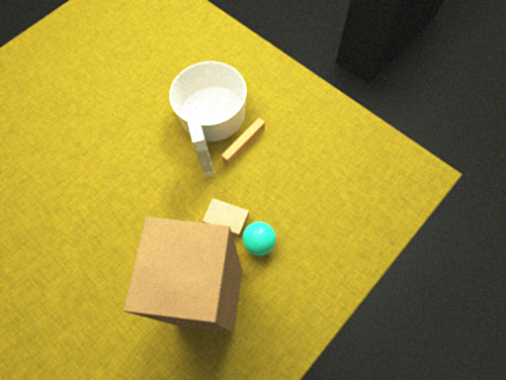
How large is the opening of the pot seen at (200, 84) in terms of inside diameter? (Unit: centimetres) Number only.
14.0

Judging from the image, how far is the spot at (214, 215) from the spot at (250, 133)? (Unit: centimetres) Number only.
17.6

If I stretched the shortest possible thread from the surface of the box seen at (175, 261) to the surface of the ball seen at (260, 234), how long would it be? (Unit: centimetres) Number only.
2.7

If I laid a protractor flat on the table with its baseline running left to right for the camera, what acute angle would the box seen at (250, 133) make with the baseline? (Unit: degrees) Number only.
49

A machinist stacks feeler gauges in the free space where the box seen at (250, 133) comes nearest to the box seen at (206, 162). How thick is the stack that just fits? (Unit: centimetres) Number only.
2.2

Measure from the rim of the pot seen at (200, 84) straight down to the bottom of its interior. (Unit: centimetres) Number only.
6.8

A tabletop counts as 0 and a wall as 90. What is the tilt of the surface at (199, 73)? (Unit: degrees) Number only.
85

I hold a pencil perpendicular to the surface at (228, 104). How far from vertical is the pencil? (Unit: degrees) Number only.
0

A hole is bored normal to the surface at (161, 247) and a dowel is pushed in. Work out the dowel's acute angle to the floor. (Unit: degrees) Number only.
90

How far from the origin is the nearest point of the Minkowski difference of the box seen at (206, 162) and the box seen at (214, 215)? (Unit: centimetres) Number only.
5.5

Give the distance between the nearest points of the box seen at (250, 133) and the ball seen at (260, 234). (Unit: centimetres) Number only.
13.4

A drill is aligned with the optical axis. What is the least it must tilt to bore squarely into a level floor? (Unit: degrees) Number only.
23

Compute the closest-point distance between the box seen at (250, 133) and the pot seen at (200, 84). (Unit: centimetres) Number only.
2.3

